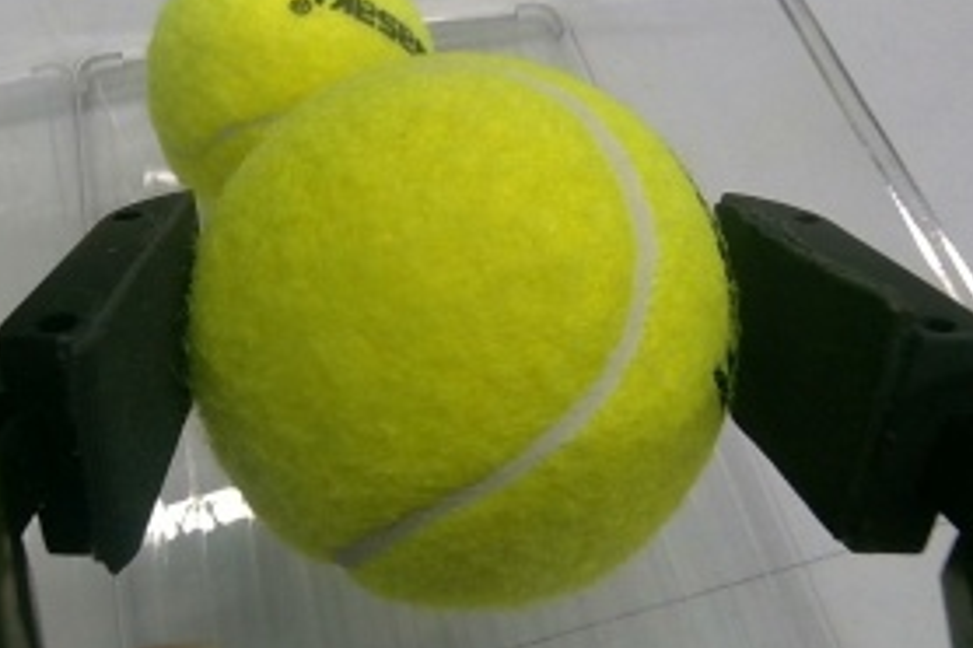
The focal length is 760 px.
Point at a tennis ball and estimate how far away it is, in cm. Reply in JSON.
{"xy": [460, 295], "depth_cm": 7.8}
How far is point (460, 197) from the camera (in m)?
0.080
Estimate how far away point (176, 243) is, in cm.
9.8
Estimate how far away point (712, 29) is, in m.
0.249
